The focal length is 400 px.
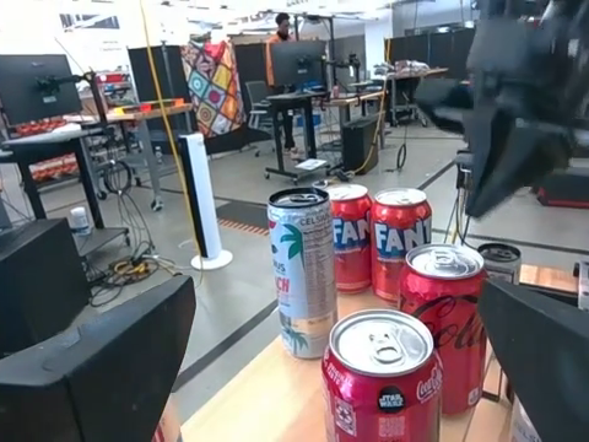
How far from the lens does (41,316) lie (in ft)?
6.743

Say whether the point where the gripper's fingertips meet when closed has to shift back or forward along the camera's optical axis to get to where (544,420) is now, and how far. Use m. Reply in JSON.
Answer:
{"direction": "back", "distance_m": 0.028}

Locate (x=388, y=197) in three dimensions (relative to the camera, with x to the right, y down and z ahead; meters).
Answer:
(0.102, -0.026, 0.430)

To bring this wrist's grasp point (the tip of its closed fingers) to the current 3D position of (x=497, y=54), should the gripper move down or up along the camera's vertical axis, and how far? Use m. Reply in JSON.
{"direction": "up", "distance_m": 0.131}

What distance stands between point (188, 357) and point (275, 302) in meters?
0.581

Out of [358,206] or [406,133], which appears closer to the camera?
[358,206]

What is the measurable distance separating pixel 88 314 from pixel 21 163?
4.011ft

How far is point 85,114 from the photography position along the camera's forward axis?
3.179 metres

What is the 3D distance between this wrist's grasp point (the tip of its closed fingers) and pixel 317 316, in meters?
0.262

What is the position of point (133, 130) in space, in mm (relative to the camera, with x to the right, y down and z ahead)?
(-1708, -955, 4234)

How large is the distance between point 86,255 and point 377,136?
3245 mm

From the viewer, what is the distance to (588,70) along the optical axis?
27.6 cm

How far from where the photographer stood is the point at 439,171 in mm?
4243

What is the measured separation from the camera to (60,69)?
2.830 metres

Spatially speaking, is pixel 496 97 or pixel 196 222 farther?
pixel 196 222

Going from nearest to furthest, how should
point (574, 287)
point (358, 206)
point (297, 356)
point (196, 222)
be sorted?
point (297, 356) < point (358, 206) < point (574, 287) < point (196, 222)

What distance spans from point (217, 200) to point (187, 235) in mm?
787

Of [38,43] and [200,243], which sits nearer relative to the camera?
[200,243]

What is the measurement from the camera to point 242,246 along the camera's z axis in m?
3.082

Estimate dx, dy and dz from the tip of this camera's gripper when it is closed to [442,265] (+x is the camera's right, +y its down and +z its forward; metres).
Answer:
(0.093, 0.012, 0.170)

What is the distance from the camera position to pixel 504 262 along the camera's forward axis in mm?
500

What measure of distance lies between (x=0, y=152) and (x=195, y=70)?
3.195 meters

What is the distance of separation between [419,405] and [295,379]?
7.35 inches

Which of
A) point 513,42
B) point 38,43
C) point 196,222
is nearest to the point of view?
point 513,42

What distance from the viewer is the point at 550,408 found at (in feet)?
0.260

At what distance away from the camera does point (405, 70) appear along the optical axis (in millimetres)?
5345

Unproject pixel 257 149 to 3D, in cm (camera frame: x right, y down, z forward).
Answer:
(-55.6, -106.6, 594.0)
